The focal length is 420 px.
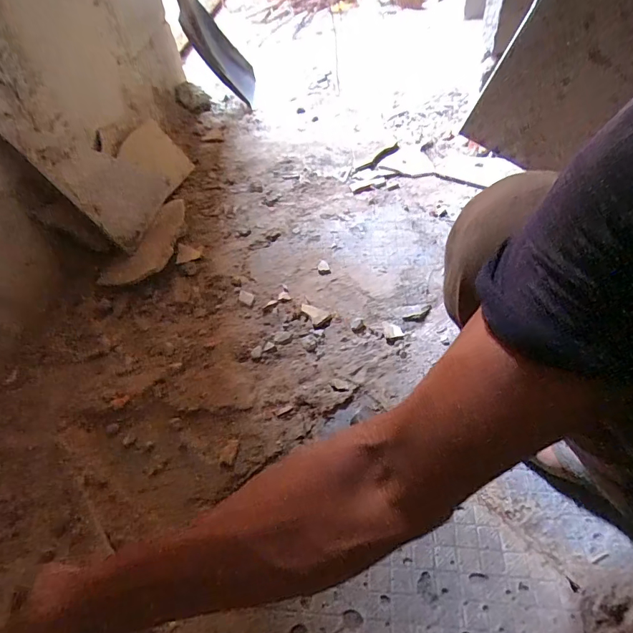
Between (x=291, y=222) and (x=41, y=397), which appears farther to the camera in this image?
(x=291, y=222)

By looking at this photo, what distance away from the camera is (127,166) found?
91.4 centimetres

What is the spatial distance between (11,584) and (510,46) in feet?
3.71

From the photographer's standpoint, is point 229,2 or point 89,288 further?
point 229,2

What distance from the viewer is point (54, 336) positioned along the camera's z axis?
2.472 ft

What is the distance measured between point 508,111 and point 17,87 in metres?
0.88

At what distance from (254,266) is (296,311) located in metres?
0.16

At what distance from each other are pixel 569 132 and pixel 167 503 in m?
0.96

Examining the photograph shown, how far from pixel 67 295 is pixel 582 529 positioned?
35.35 inches

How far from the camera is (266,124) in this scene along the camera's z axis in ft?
3.91

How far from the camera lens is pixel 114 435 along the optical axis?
631 mm

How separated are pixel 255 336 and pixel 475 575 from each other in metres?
0.46

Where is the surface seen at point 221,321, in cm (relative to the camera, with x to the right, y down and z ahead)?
(-17.2, 1.0, 75.4)

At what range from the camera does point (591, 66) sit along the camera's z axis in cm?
75.3

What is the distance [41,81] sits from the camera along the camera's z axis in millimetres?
750

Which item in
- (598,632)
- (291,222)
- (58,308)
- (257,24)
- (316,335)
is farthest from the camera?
(257,24)

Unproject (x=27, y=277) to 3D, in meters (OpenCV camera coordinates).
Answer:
(-0.529, -0.071, 0.764)

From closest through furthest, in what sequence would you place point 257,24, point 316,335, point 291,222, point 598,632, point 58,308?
point 598,632
point 316,335
point 58,308
point 291,222
point 257,24

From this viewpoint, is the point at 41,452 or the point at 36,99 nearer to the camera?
the point at 41,452

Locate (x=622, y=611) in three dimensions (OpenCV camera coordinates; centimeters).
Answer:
(32.8, 31.7, 44.7)

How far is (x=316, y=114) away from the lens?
1222mm

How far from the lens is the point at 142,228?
2.863 ft

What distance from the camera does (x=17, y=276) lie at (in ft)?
2.47
